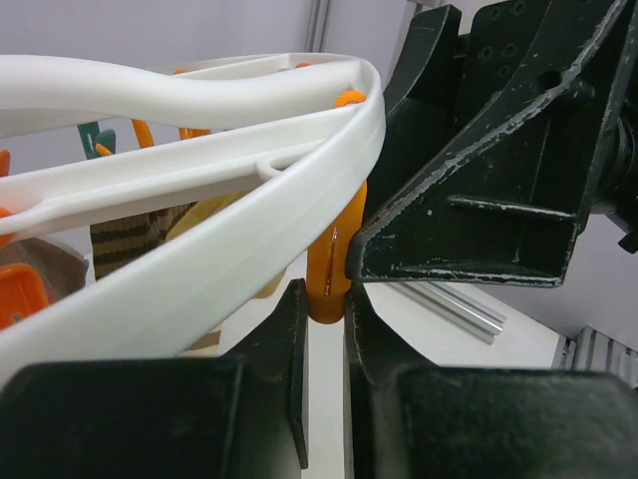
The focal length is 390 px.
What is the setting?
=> Indoors, by a white plastic rack
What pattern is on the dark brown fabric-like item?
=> Stripes
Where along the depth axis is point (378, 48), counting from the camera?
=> 75.7 cm
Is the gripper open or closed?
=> The gripper is nearly closed, with its fingertips around an orange piece.
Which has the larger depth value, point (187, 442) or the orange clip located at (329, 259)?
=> the orange clip located at (329, 259)
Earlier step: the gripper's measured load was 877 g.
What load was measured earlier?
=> The measured load was 877 g.
